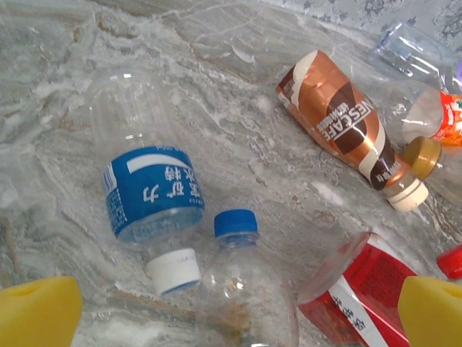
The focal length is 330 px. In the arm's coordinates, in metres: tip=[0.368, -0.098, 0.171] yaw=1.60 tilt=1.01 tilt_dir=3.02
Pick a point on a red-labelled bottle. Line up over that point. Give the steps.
Red-labelled bottle: at (364, 301)
Where the gripper would land: (193, 336)
Error right in the image ≈ 0.096 m
Error up in the image ≈ 0.016 m
Image right, in the arm's axes = (cos(yaw), sin(yaw)) = (cos(1.60), sin(1.60)) = (-0.029, 1.000)
Image up, in the arm's axes = (-sin(yaw), cos(yaw)) = (-1.000, -0.029)
Move = error right × image right + error up × image up = 0.096 × (-0.029, 1.000) + 0.016 × (-1.000, -0.029) = (-0.019, 0.096) m
Target = tip + move = (0.368, -0.098) + (-0.019, 0.096) = (0.349, -0.002) m
Length of the move = √((-0.019)² + 0.096²) = 0.098 m
Already lined up (within 0.02 m)? 0.098 ≥ 0.02, so no
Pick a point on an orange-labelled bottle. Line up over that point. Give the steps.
Orange-labelled bottle: at (455, 118)
Where the gripper would land: (193, 336)
Error right in the image ≈ 0.228 m
Error up in the image ≈ 0.182 m
Image right, in the arm's axes = (cos(yaw), sin(yaw)) = (cos(1.60), sin(1.60)) = (-0.029, 1.000)
Image up, in the arm's axes = (-sin(yaw), cos(yaw)) = (-1.000, -0.029)
Move = error right × image right + error up × image up = 0.228 × (-0.029, 1.000) + 0.182 × (-1.000, -0.029) = (-0.189, 0.223) m
Target = tip + move = (0.368, -0.098) + (-0.189, 0.223) = (0.179, 0.125) m
Length of the move = √((-0.189)² + 0.223²) = 0.292 m
Already lined up (within 0.02 m)? 0.292 ≥ 0.02, so no
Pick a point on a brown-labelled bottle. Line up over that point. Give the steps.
Brown-labelled bottle: at (343, 122)
Where the gripper would land: (193, 336)
Error right in the image ≈ 0.114 m
Error up in the image ≈ 0.163 m
Image right, in the arm's axes = (cos(yaw), sin(yaw)) = (cos(1.60), sin(1.60)) = (-0.029, 1.000)
Image up, in the arm's axes = (-sin(yaw), cos(yaw)) = (-1.000, -0.029)
Move = error right × image right + error up × image up = 0.114 × (-0.029, 1.000) + 0.163 × (-1.000, -0.029) = (-0.166, 0.109) m
Target = tip + move = (0.368, -0.098) + (-0.166, 0.109) = (0.202, 0.011) m
Length of the move = √((-0.166)² + 0.109²) = 0.199 m
Already lined up (within 0.02 m)? 0.199 ≥ 0.02, so no
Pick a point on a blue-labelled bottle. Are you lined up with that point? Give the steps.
Blue-labelled bottle: at (154, 193)
Where the gripper would land: (193, 336)
Error right in the image ≈ -0.032 m
Error up in the image ≈ 0.074 m
Image right, in the arm's axes = (cos(yaw), sin(yaw)) = (cos(1.60), sin(1.60)) = (-0.029, 1.000)
Image up, in the arm's axes = (-sin(yaw), cos(yaw)) = (-1.000, -0.029)
Move = error right × image right + error up × image up = -0.032 × (-0.029, 1.000) + 0.074 × (-1.000, -0.029) = (-0.073, -0.034) m
Target = tip + move = (0.368, -0.098) + (-0.073, -0.034) = (0.295, -0.132) m
Length of the move = √((-0.073)² + (-0.034)²) = 0.081 m
Lined up (within 0.02 m)? 0.081 ≥ 0.02, so no
